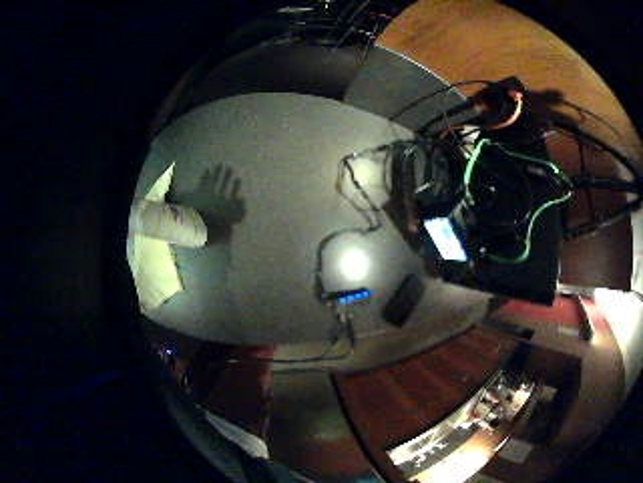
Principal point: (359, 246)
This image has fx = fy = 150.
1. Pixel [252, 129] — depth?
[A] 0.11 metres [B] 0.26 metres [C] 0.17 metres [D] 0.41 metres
B
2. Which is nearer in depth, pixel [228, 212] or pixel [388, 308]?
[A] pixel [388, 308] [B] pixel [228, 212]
B
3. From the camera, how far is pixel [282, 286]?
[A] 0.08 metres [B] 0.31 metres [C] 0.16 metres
B
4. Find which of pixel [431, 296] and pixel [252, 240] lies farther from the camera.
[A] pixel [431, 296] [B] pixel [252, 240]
A
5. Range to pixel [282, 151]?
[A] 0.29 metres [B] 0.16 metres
A
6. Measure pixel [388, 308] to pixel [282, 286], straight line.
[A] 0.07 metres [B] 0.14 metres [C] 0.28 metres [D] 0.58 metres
C
